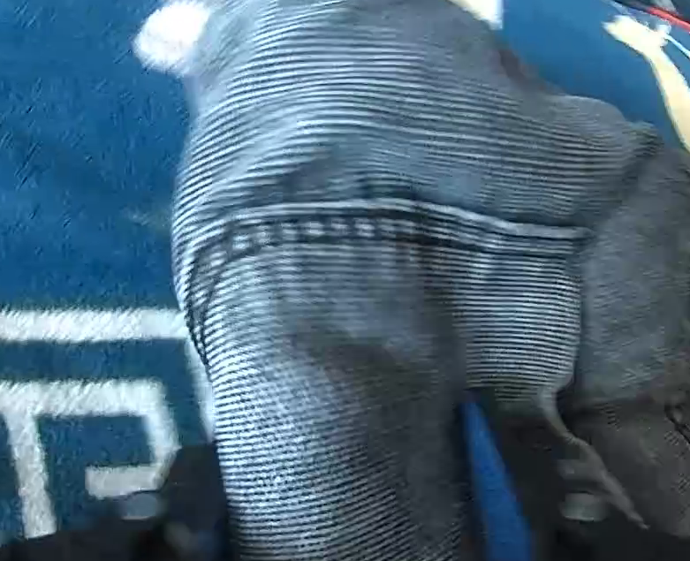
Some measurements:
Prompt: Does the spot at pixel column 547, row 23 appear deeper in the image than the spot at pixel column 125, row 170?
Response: Yep.

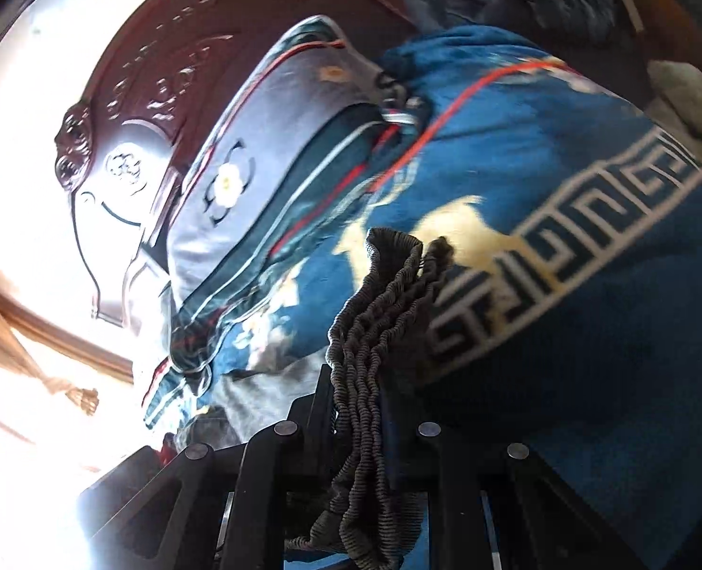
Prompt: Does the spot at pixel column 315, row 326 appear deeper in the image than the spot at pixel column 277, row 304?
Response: Nope.

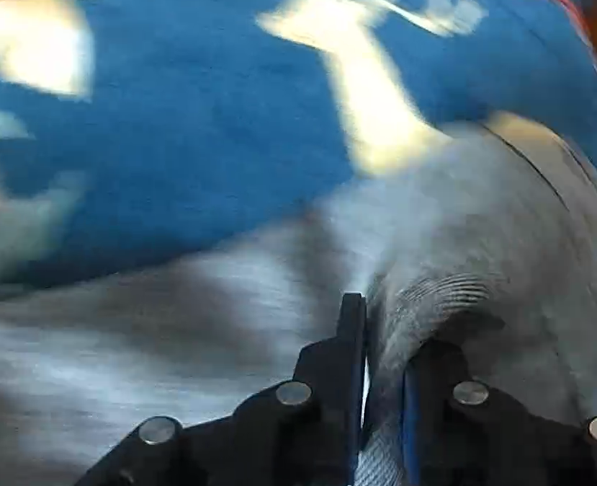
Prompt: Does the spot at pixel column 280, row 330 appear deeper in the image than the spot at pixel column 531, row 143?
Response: Nope.

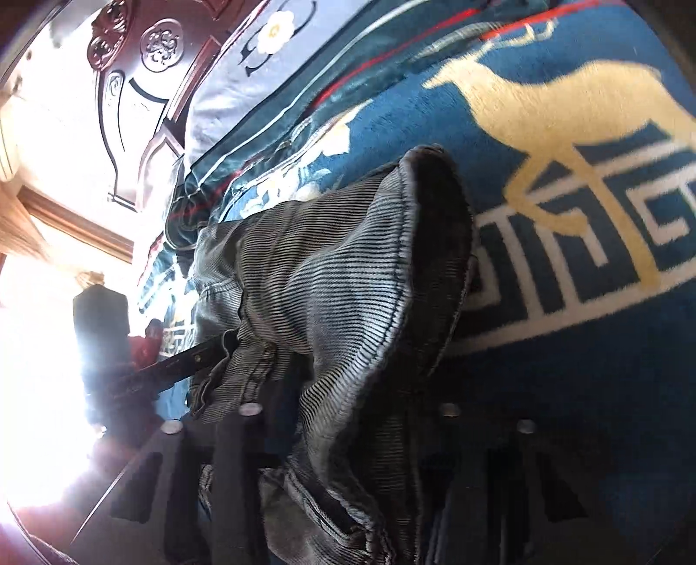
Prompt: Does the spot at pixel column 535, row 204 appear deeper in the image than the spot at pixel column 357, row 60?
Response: Nope.

